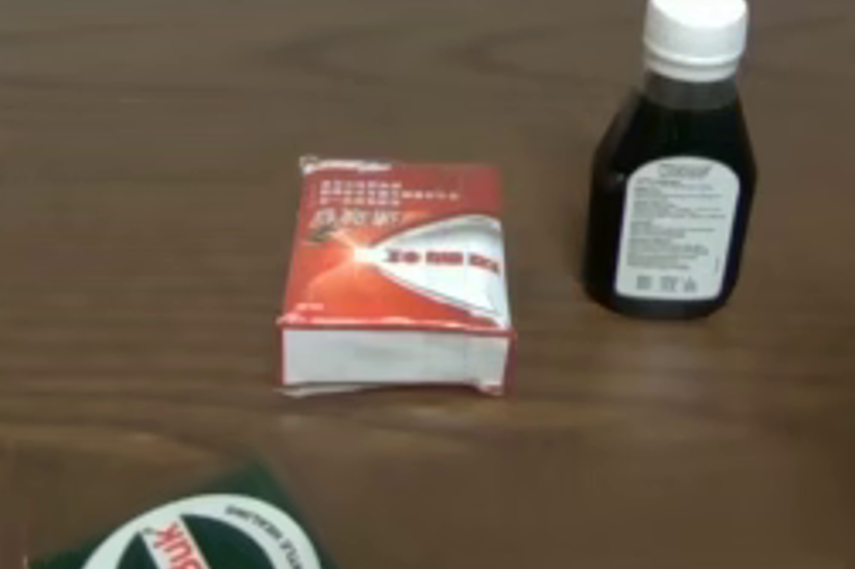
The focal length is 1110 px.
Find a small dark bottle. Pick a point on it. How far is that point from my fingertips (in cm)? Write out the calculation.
Where the fingertips would meet: at (460, 520), depth: about 9.5 cm
Small dark bottle: at (672, 161), depth: about 34.1 cm
Forward = object depth - fingertip depth = 34.1 - 9.5 = 24.6 cm
Right of the fingertips: about 6.3 cm
Down from the fingertips: about -2.3 cm
Straight-line distance = sqrt(forward^2 + right^2 + down^2) = sqrt(24.6^2 + 6.3^2 + (-2.3)^2) = 25.5 cm
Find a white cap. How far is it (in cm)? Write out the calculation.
Location: (693, 8)
Opposite edges: (645, 30), (744, 30)
Apparent size = 744 - 645 = 99 px
True size: about 2.9 cm
Distance from the camera = focal length * true size / apparent size = 1110 * 2.9 / 99 = 32.5 cm
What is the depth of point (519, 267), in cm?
39.4
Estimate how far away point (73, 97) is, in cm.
48.5
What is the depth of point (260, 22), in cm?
55.4
